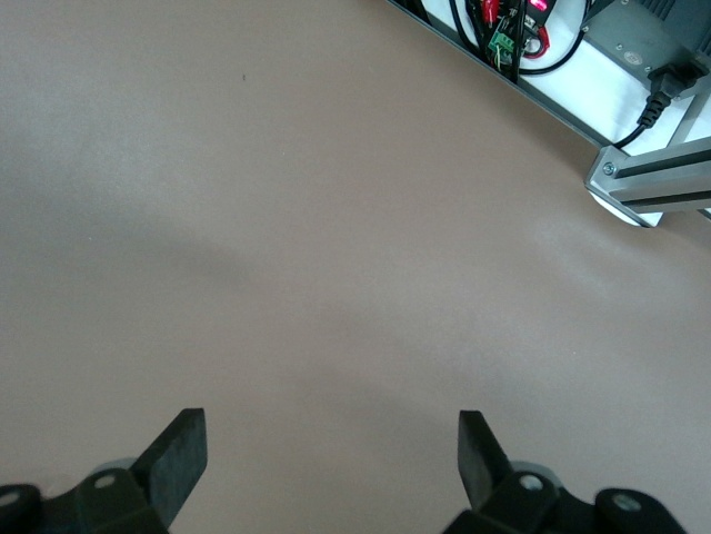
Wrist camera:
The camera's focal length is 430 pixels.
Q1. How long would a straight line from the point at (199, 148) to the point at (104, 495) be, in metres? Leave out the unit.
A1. 0.289

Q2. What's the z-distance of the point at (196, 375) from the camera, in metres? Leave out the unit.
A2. 0.347

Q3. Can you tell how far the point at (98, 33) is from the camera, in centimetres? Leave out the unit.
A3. 32.2

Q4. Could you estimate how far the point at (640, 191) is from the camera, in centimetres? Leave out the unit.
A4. 35.4

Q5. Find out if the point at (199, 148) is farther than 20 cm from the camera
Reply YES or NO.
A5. YES

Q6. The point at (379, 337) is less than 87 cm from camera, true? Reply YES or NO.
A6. YES

